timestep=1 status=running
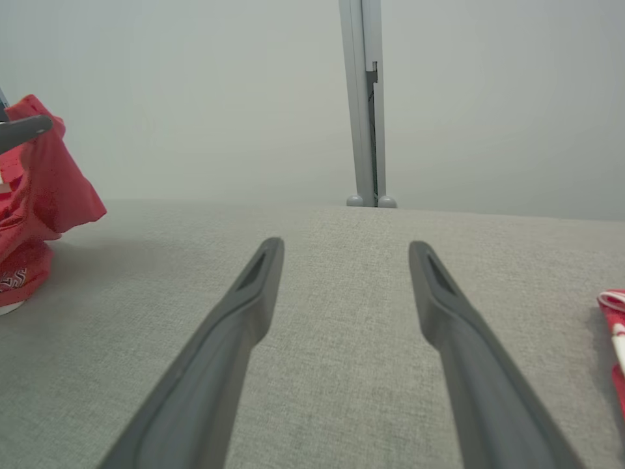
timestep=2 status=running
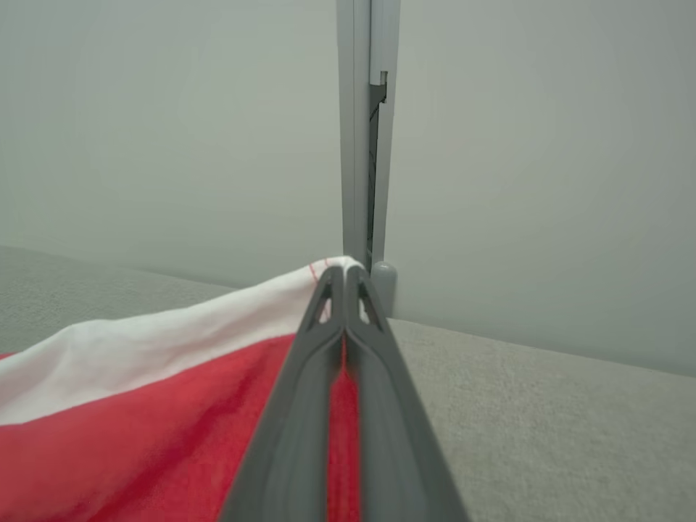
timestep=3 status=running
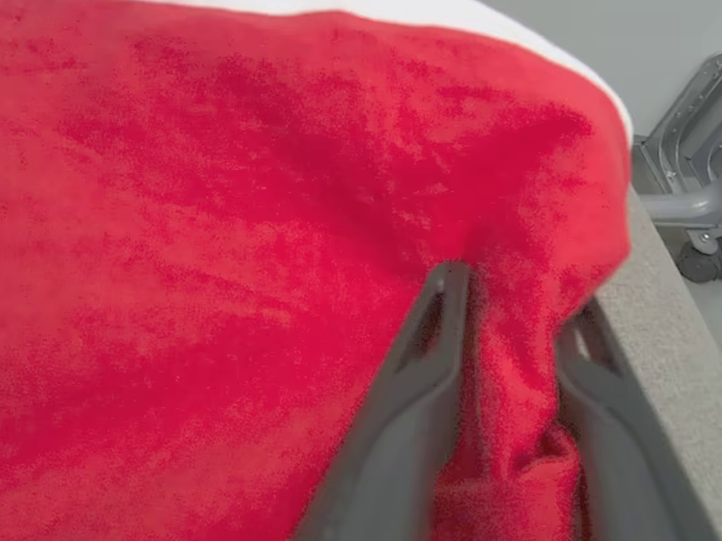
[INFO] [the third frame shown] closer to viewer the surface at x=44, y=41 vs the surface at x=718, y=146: the surface at x=44, y=41
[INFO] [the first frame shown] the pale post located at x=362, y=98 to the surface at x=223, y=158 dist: 14in
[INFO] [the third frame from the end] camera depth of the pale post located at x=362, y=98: 23in
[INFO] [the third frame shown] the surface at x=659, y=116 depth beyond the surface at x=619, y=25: 5in
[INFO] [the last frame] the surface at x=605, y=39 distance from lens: 27in
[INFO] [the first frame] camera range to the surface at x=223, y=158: 30in
